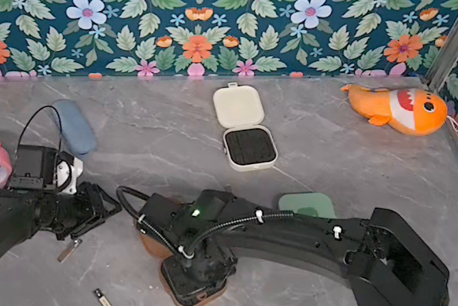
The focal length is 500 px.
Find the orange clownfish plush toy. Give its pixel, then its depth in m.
(409, 111), 1.065 m
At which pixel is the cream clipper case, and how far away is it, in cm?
(249, 145), 109.8 cm
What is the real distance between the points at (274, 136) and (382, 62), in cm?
35.7
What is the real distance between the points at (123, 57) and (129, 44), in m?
0.039
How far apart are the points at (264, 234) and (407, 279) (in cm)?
15.5
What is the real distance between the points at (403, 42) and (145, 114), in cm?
63.6
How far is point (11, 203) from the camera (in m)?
0.667
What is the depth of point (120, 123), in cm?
114.8
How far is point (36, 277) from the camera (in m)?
0.929
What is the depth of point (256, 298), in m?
0.894
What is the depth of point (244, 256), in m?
0.613
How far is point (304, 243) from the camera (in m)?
0.545
